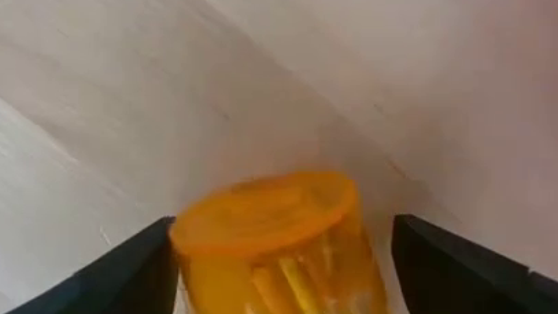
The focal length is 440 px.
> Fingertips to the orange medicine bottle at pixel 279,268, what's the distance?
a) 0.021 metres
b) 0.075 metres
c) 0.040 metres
a)
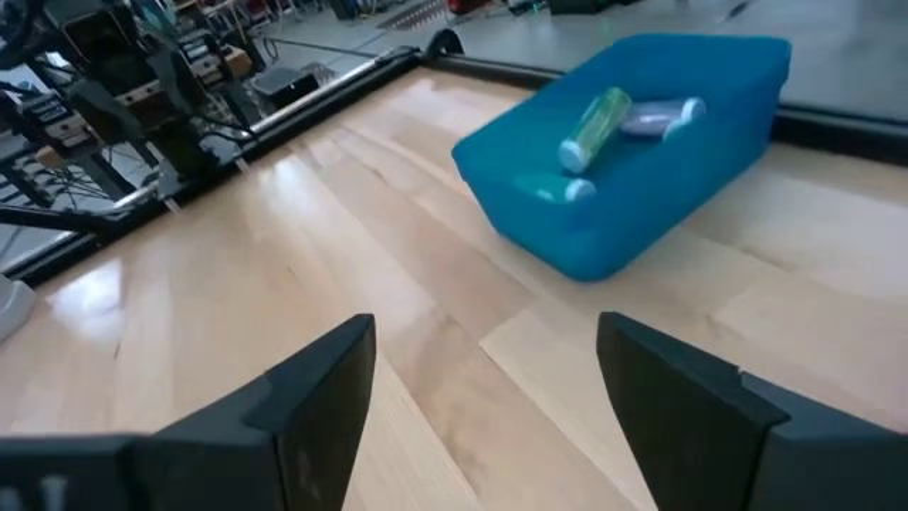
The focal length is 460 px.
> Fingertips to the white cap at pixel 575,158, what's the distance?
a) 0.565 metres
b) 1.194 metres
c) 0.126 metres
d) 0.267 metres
d)
